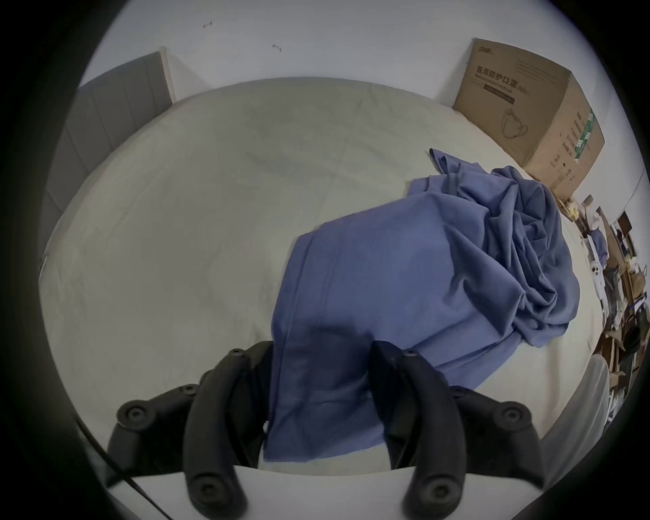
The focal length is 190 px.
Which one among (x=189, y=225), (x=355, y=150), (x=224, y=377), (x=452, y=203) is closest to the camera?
(x=224, y=377)

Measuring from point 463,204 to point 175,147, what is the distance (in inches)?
17.42

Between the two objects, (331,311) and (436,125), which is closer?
(331,311)

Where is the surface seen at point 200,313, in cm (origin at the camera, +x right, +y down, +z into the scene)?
(-8.5, 3.7, 11.1)

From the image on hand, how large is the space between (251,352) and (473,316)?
19.4 centimetres

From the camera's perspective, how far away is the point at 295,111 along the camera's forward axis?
29.1cm

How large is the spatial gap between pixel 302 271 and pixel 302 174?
10.6 centimetres

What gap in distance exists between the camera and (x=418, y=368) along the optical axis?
0.071 meters

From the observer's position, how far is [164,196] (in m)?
0.165

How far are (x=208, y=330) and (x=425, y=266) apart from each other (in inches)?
7.14

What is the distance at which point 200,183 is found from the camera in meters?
0.174

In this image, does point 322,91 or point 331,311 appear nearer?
point 331,311

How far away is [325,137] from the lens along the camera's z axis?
232 mm

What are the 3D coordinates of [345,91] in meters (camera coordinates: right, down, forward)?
(0.059, -0.502, 0.422)

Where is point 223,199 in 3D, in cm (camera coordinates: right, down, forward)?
(-9.8, -5.9, 16.2)

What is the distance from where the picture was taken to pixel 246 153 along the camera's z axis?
20.4 cm

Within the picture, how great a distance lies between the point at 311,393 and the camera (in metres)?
0.107

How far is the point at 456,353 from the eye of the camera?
0.132 m

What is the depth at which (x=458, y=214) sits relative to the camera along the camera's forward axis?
17.5cm

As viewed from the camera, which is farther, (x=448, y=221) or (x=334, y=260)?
(x=448, y=221)

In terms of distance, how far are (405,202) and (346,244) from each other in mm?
86

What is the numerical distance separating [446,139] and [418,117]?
116 mm

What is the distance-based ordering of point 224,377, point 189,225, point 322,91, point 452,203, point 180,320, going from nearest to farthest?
point 224,377 → point 180,320 → point 189,225 → point 452,203 → point 322,91
